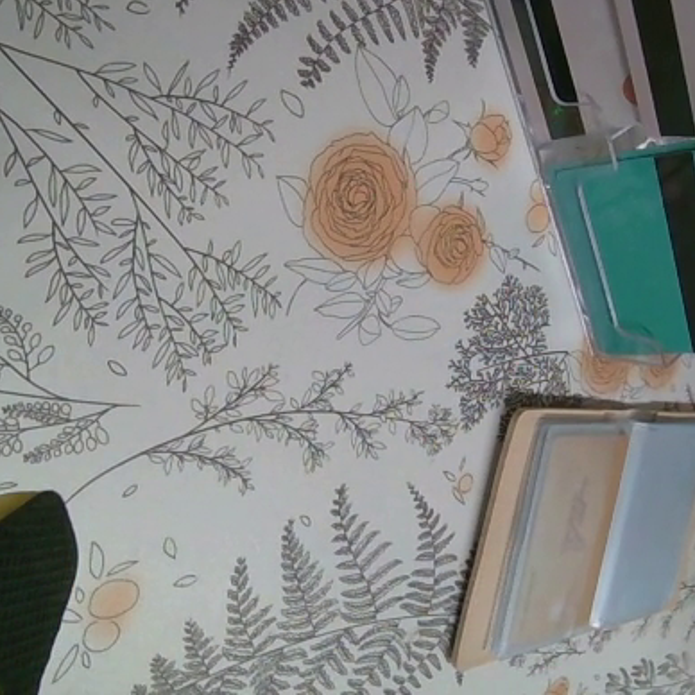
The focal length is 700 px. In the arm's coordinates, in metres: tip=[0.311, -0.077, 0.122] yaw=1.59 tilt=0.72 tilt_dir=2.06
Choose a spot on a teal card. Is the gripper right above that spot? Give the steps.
Teal card: at (645, 253)
Spot straight below the gripper: (143, 354)
Offset right in the picture ≈ 0.173 m
Offset up in the picture ≈ 0.014 m
Picture right, in the arm's axes = (cos(yaw), sin(yaw)) = (cos(1.59), sin(1.59)) = (-0.019, 1.000)
Picture up, in the arm's axes = (-sin(yaw), cos(yaw)) = (-1.000, -0.019)
Move = offset right · picture right + offset up · picture up = 0.173 · (-0.019, 1.000) + 0.014 · (-1.000, -0.019) = (-0.017, 0.173) m
Target = tip + move = (0.311, -0.077) + (-0.017, 0.173) = (0.294, 0.096) m
Length of the move = √((-0.017)² + 0.173²) = 0.174 m
Lined up (within 0.02 m)? 0.174 ≥ 0.02, so no
